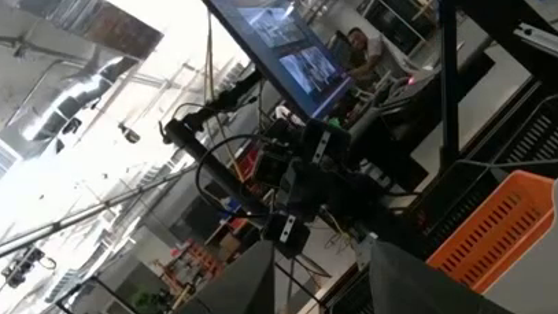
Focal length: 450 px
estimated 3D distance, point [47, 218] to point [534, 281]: 195.0 in
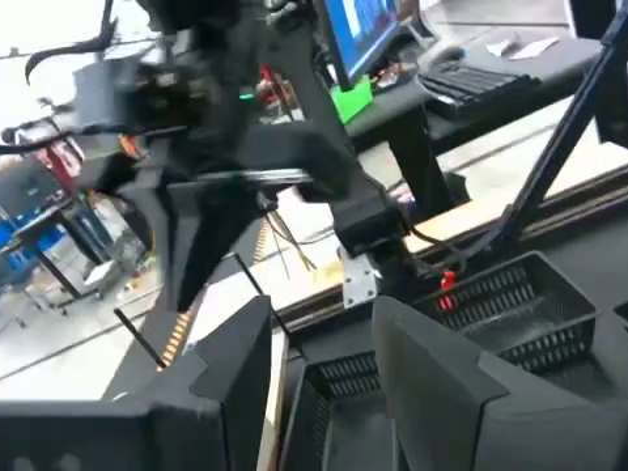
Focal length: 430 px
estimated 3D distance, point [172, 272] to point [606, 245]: 18.9 in
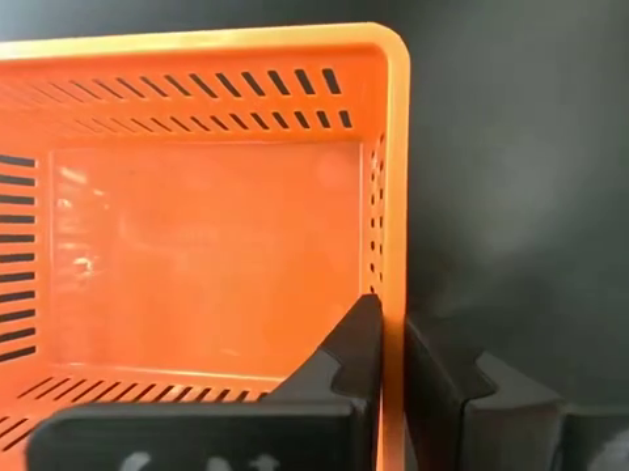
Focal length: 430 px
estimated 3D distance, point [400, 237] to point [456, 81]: 3.8 in
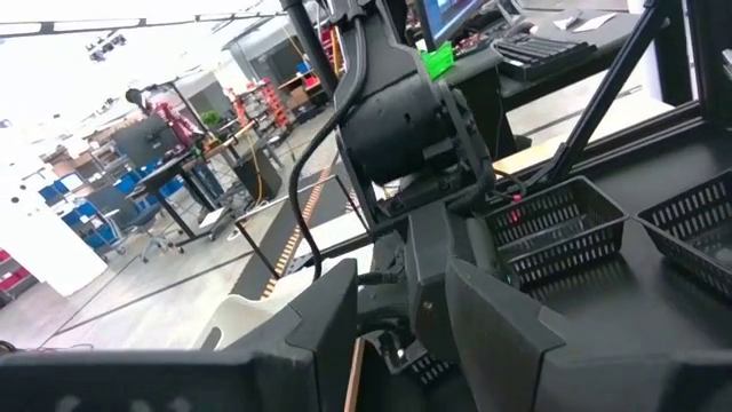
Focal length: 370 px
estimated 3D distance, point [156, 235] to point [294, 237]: 98.0 in
